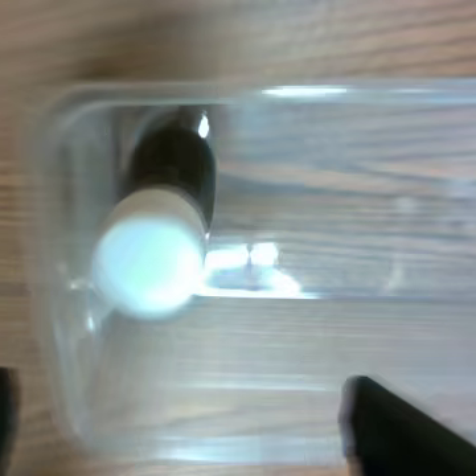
If the container @ <402, 265> were pushed sideways toward the image's middle, would it go left or right? Answer: left
A vertical line starts at the photo's centre and slides sideways. To cross the white cap @ <152, 243> before reaching a side edge, which way should it slide, left or right? Answer: left
